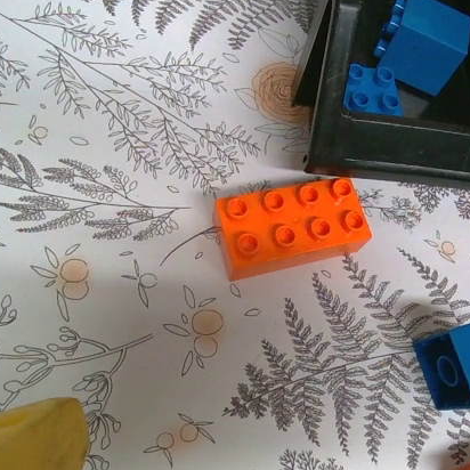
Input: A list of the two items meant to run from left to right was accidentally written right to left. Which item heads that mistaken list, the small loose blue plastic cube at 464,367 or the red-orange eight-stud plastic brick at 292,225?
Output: the small loose blue plastic cube
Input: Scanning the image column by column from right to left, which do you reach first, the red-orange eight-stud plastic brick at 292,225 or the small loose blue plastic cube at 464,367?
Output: the small loose blue plastic cube
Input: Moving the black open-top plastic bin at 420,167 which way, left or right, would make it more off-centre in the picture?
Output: right
